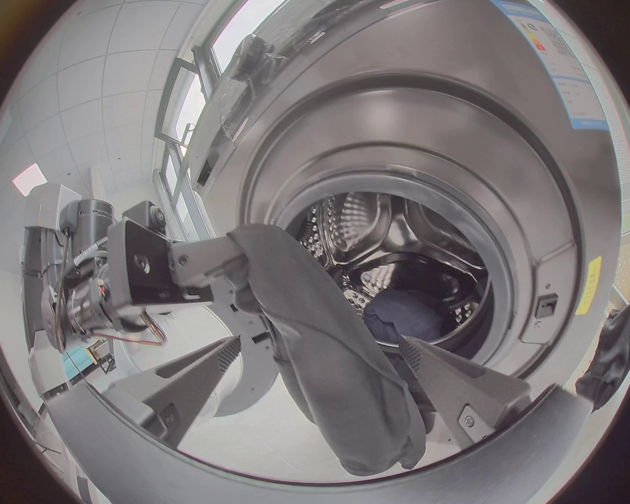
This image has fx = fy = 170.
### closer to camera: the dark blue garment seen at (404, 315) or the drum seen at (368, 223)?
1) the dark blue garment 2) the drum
1

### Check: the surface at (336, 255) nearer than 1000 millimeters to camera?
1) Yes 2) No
1

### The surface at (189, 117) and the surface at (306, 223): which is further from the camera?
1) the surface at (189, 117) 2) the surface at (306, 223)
1

